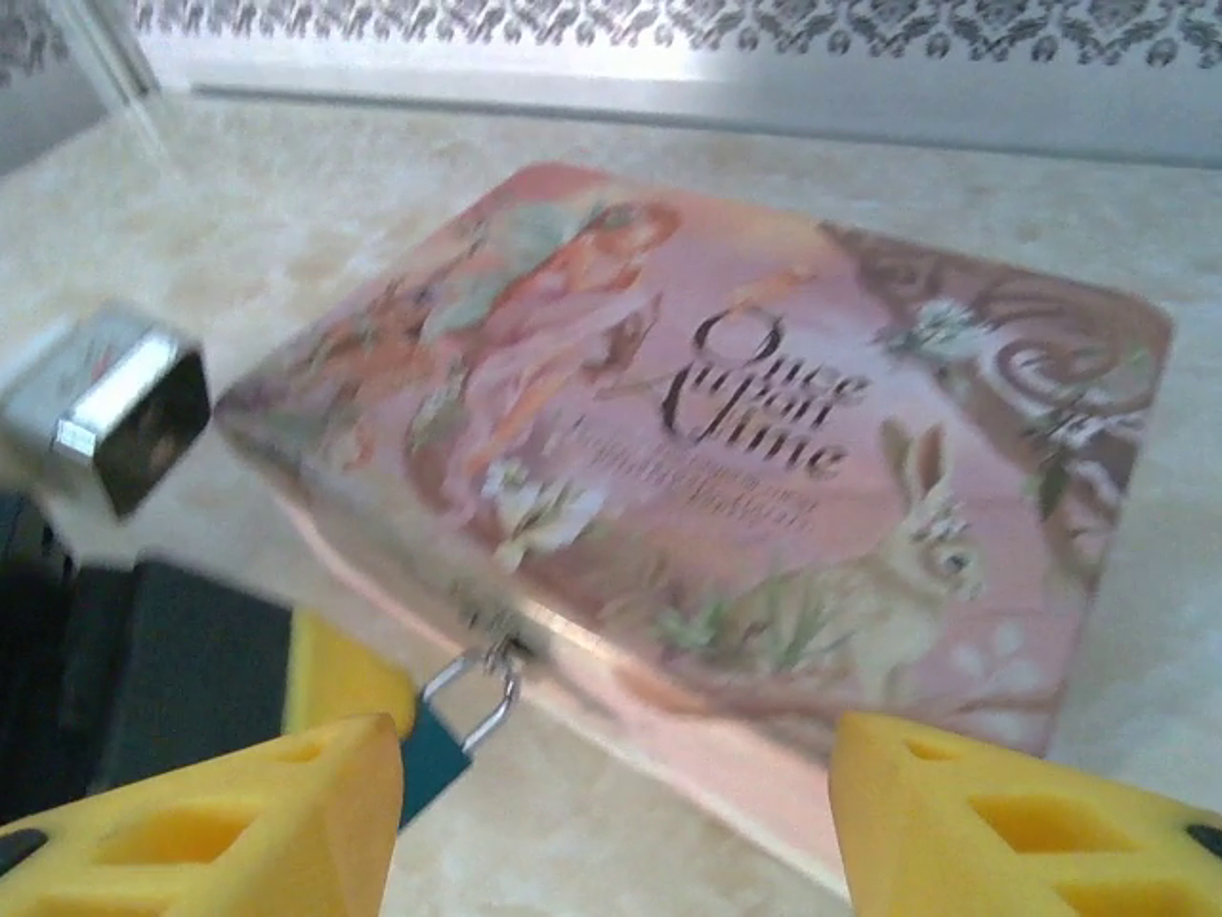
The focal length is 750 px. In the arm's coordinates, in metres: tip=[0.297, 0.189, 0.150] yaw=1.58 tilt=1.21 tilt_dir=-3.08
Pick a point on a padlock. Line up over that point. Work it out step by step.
Padlock: pixel (438, 761)
Going straight down, the gripper lands at: (654, 881)
Error right in the picture ≈ -0.055 m
Error up in the picture ≈ 0.036 m
Picture right, in the arm's axes = (cos(yaw), sin(yaw)) = (cos(1.58), sin(1.58)) = (-0.009, 1.000)
Picture up, in the arm's axes = (-sin(yaw), cos(yaw)) = (-1.000, -0.009)
Move = error right × picture right + error up × picture up = -0.055 × (-0.009, 1.000) + 0.036 × (-1.000, -0.009) = (-0.036, -0.055) m
Target = tip + move = (0.297, 0.189) + (-0.036, -0.055) = (0.261, 0.134) m
Length of the move = √((-0.036)² + (-0.055)²) = 0.066 m
Already lined up (within 0.02 m)? 0.066 ≥ 0.02, so no
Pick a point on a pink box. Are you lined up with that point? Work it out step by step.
Pink box: pixel (802, 459)
Going straight down, the gripper lands at: (654, 881)
Error right in the picture ≈ 0.043 m
Error up in the picture ≈ 0.099 m
Picture right, in the arm's axes = (cos(yaw), sin(yaw)) = (cos(1.58), sin(1.58)) = (-0.009, 1.000)
Picture up, in the arm's axes = (-sin(yaw), cos(yaw)) = (-1.000, -0.009)
Move = error right × picture right + error up × picture up = 0.043 × (-0.009, 1.000) + 0.099 × (-1.000, -0.009) = (-0.099, 0.042) m
Target = tip + move = (0.297, 0.189) + (-0.099, 0.042) = (0.198, 0.231) m
Length of the move = √((-0.099)² + 0.042²) = 0.108 m
Lined up (within 0.02 m)? 0.108 ≥ 0.02, so no
